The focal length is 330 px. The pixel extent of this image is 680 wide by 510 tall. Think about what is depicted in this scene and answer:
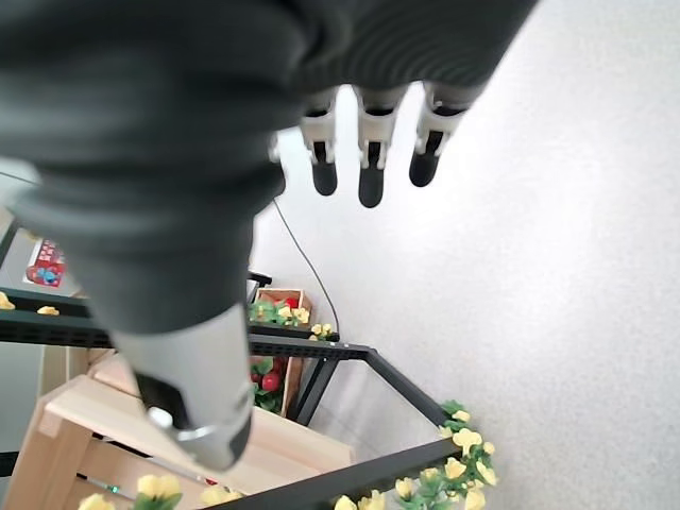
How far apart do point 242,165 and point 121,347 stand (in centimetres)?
6.3

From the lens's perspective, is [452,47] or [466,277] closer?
[452,47]

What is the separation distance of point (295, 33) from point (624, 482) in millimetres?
763

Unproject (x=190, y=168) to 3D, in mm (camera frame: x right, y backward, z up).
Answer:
(-24, -62, 19)

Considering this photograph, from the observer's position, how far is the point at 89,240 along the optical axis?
67 millimetres

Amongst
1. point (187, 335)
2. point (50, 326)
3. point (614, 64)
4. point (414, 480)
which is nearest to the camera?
point (187, 335)

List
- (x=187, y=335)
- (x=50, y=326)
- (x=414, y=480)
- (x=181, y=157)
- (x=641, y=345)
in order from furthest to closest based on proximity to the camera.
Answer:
(x=641, y=345) > (x=414, y=480) > (x=50, y=326) > (x=187, y=335) > (x=181, y=157)

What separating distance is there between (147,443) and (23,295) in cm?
35.6

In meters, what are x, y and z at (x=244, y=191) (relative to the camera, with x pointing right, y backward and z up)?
(-0.017, -0.071, 0.017)

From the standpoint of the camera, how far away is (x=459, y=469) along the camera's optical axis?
1.678 ft

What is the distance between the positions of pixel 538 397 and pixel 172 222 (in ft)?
2.478

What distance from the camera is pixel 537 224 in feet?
2.350

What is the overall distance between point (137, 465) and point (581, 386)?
2.528 feet

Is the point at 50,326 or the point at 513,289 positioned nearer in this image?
the point at 50,326

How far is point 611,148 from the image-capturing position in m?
0.652

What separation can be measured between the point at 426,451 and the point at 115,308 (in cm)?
55.5

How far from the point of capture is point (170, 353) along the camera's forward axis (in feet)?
0.295

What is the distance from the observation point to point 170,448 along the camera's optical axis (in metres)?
0.366

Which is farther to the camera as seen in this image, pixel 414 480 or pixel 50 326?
pixel 414 480

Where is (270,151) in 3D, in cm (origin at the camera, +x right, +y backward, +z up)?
(-1.2, -7.3, 2.6)

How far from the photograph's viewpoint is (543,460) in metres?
0.603

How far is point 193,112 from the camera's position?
0.181ft

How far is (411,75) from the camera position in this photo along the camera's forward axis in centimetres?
7.7
